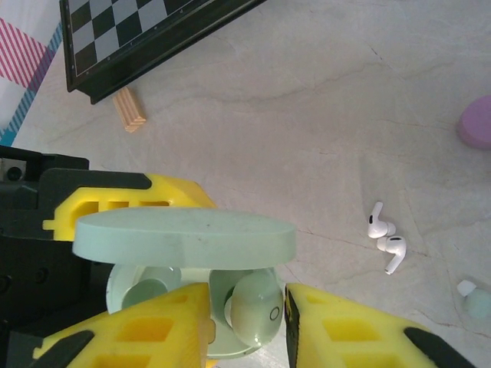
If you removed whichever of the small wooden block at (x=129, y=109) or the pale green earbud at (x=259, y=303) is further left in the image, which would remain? The pale green earbud
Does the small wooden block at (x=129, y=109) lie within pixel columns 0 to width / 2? Yes
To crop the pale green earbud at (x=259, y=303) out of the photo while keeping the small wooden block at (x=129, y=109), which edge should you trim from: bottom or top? Bottom
